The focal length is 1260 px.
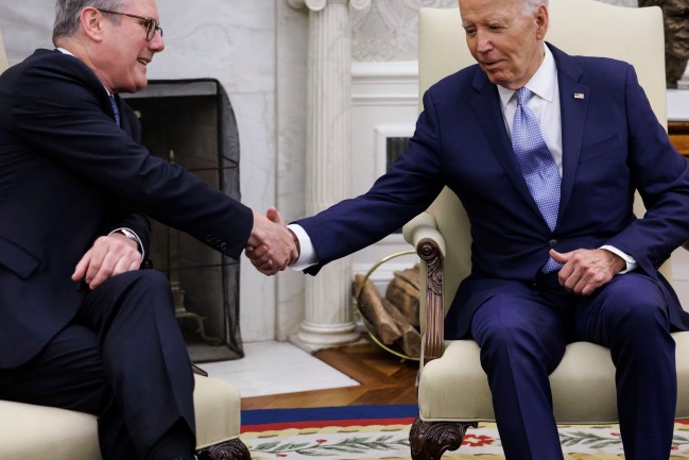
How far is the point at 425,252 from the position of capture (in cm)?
275

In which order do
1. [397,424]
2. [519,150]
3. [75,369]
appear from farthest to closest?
[397,424]
[519,150]
[75,369]

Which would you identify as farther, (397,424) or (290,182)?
(290,182)

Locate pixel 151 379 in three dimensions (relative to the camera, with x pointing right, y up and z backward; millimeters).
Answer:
(-336, -260, -2184)

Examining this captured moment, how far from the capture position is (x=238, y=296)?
14.5 ft

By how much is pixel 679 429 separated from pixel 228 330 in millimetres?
1635

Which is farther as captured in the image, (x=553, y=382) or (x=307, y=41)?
(x=307, y=41)

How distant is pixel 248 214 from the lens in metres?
2.67

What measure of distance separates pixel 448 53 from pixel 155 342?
4.00 feet

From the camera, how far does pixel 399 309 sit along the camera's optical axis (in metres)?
4.48

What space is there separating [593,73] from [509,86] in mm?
213

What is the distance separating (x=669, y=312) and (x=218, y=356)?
2.11m

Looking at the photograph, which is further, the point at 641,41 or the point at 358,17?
the point at 358,17

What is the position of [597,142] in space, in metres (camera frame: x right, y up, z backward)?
(0.56, 0.19, -2.80)

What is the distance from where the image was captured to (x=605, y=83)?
2883 mm

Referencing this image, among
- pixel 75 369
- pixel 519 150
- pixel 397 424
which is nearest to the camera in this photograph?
pixel 75 369

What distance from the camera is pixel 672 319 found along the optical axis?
2.68 metres

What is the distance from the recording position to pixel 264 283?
4.61 meters

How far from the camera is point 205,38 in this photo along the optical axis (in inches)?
174

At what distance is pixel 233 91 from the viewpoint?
14.7 ft

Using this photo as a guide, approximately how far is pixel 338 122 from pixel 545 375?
6.97ft

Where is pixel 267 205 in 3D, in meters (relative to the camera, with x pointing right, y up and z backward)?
(-0.28, 0.09, -4.57)

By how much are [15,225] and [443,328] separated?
921 mm
